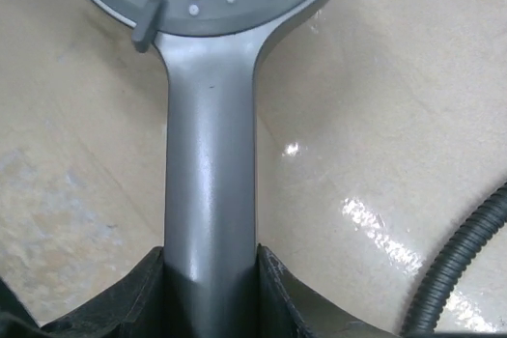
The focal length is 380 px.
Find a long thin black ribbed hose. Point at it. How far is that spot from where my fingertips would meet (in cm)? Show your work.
Where the fingertips would meet: pixel (212, 255), depth ≈ 14.9 cm
Long thin black ribbed hose: pixel (455, 262), depth ≈ 18.1 cm
Forward = object depth - fingertip depth = 18.1 - 14.9 = 3.2 cm
Right of the fingertips ≈ 11.6 cm
Down from the fingertips ≈ 0.7 cm
Straight-line distance = sqrt(forward^2 + right^2 + down^2) = sqrt(3.2^2 + 11.6^2 + 0.7^2) = 12.1 cm
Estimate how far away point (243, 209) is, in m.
0.126
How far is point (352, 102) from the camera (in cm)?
20.5
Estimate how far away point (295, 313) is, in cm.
8.3
